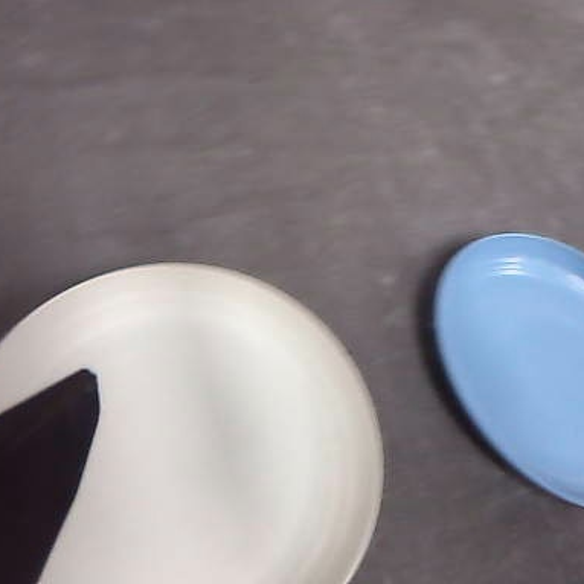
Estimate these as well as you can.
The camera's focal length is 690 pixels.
**Question:** Operator check: the blue plate at (552, 363) left or right of TCP?
**Answer:** Right

**Question:** How far are the pincers' tips from the white plate at (195, 418)?
**Answer:** 27.7 centimetres

**Question:** How much approach distance remains between the fingertips and the blue plate at (552, 363)?
**Answer:** 31.5 centimetres

